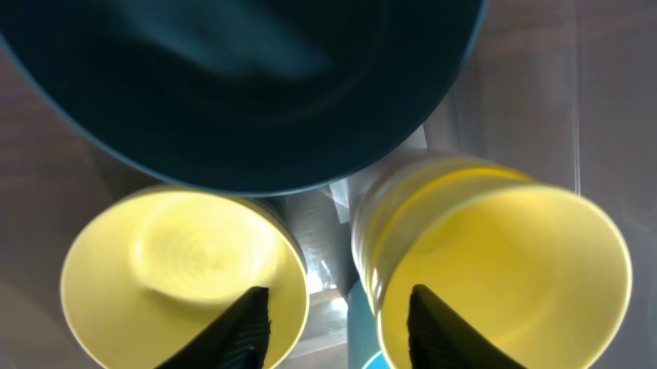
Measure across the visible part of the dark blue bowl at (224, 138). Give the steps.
Real size ~ 13.9 cm
Edges: (48, 97), (441, 97)
Apparent size = 441 - 48 = 393 px
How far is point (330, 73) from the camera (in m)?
0.18
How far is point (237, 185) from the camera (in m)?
0.13
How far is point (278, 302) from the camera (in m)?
0.21
